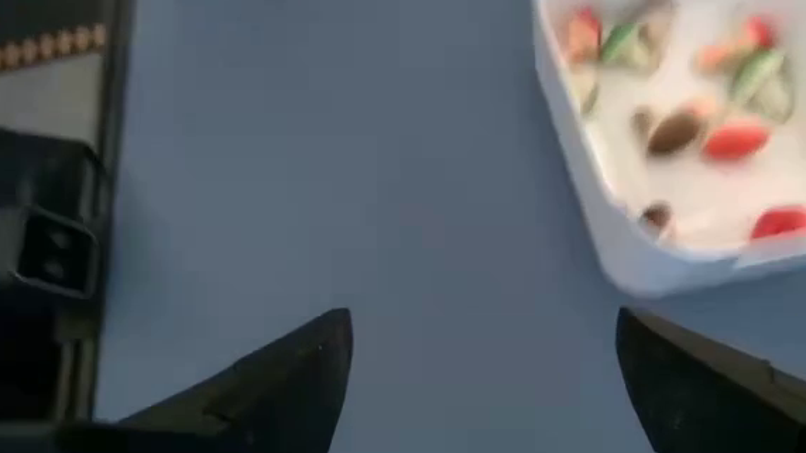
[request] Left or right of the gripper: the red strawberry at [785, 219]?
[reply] Right
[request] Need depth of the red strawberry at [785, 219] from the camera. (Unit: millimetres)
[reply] 217 millimetres
